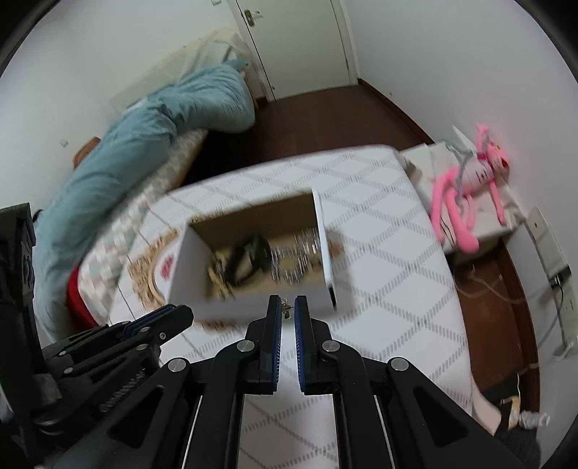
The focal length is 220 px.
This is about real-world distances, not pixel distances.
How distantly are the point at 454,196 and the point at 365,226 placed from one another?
481mm

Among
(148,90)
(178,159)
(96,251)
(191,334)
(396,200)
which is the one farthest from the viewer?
(148,90)

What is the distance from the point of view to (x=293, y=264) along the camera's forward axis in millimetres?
282

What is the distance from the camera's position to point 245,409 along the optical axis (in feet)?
0.636

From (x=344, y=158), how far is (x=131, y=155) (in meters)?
0.548

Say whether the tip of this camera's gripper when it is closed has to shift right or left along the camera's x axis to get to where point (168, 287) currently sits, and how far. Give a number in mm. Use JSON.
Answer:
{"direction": "left", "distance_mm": 135}

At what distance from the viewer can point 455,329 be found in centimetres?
17.8

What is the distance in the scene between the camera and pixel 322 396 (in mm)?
186

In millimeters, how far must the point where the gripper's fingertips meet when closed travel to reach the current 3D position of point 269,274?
156

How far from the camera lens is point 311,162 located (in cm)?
39.7

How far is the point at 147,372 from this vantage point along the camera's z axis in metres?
0.073

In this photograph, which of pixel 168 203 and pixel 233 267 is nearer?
pixel 233 267

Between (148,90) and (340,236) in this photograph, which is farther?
(148,90)

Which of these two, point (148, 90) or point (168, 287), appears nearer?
point (168, 287)

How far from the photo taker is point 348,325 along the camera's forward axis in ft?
0.730

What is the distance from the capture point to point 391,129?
1140 millimetres

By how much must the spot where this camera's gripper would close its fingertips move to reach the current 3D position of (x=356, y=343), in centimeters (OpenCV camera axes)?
(7.1, 6.6, 8.0)

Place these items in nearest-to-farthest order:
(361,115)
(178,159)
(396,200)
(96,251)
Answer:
(396,200)
(96,251)
(178,159)
(361,115)

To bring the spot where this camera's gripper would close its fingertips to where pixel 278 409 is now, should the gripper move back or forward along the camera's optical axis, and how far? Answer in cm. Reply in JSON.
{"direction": "forward", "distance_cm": 5.8}

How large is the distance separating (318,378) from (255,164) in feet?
4.327

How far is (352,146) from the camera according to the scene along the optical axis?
1123 mm

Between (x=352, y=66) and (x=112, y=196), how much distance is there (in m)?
2.222

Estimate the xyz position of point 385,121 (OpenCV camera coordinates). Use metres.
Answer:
(0.654, -0.828, 1.213)

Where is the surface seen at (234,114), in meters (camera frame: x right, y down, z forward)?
(-0.263, -0.648, 0.946)

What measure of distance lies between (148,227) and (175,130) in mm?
445

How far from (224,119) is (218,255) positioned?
33.42 inches

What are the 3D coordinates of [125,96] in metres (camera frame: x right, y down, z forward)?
(-1.720, -1.578, 1.484)
